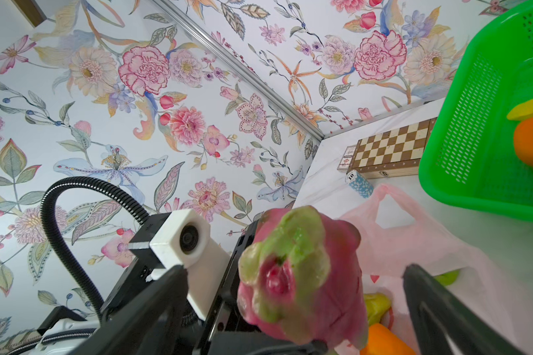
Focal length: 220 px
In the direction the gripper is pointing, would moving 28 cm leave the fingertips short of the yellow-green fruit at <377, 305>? No.
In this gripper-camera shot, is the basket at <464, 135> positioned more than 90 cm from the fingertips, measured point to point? No.
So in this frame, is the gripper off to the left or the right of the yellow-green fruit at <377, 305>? left
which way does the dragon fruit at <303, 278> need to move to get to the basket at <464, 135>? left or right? right
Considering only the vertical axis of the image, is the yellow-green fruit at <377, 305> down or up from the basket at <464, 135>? down
